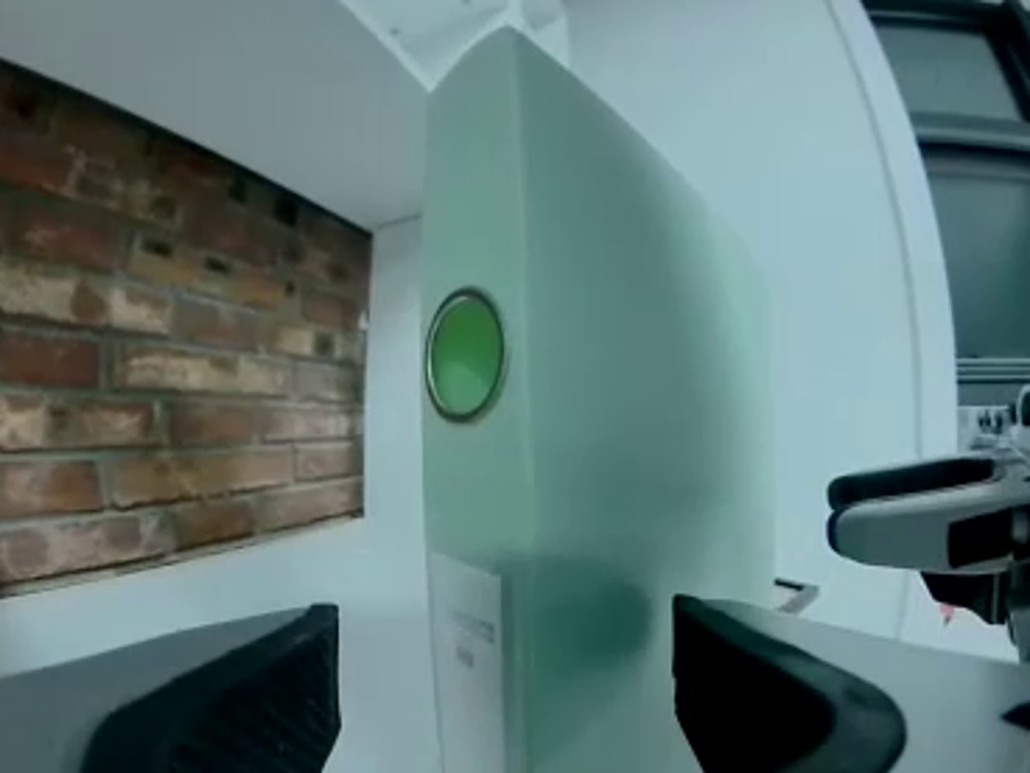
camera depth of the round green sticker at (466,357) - 0.08 meters
